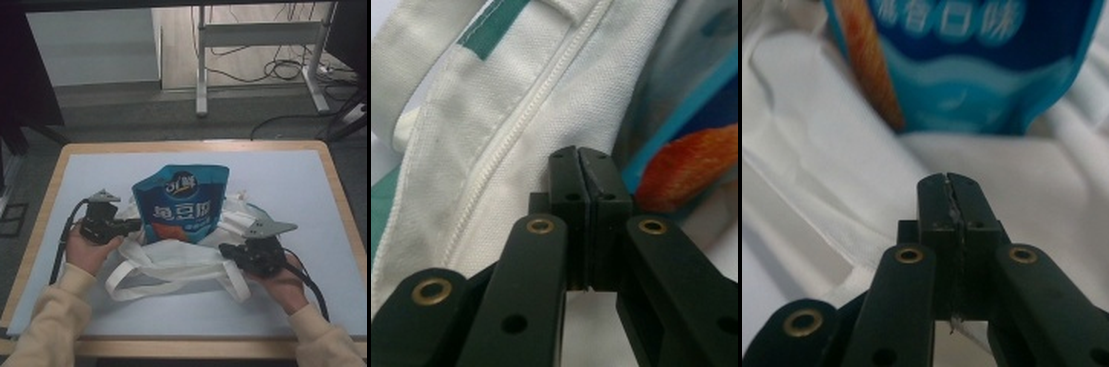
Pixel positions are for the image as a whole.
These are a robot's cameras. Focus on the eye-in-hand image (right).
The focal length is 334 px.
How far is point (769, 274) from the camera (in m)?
0.176
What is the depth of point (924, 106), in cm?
14.8
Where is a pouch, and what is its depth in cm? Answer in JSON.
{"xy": [976, 52], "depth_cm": 12.3}
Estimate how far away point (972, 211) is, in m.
0.086
